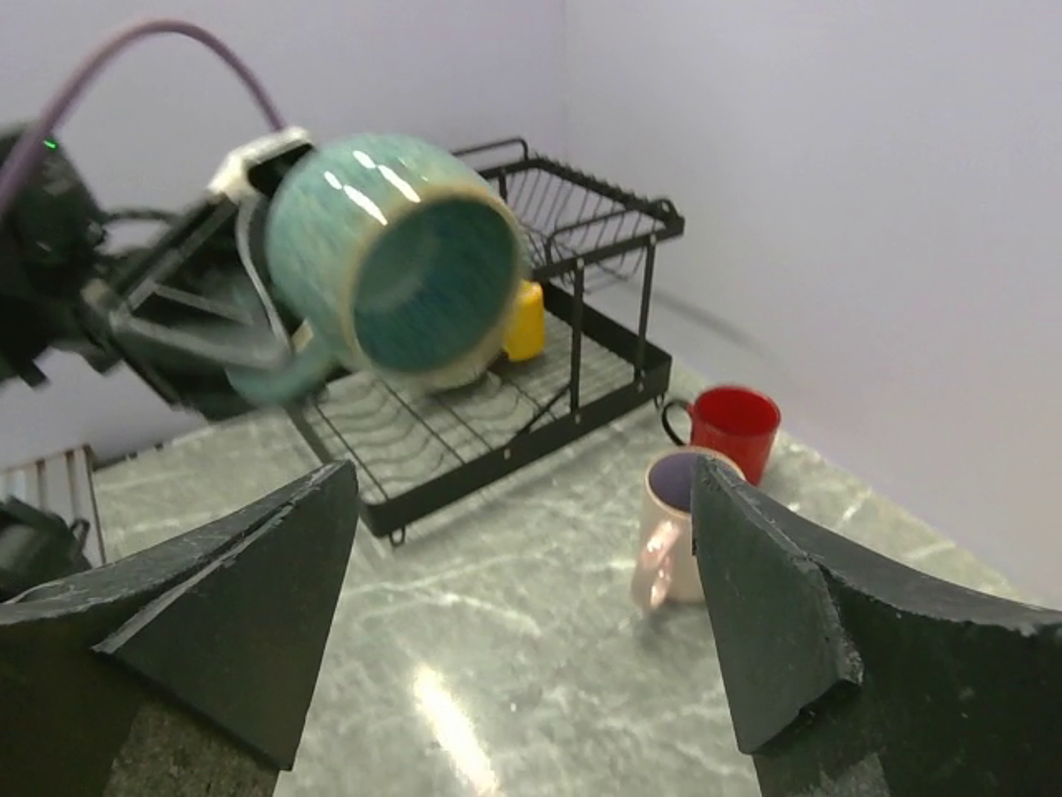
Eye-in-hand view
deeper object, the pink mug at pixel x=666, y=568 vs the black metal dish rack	the black metal dish rack
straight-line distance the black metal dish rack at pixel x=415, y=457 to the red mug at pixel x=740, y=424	14 inches
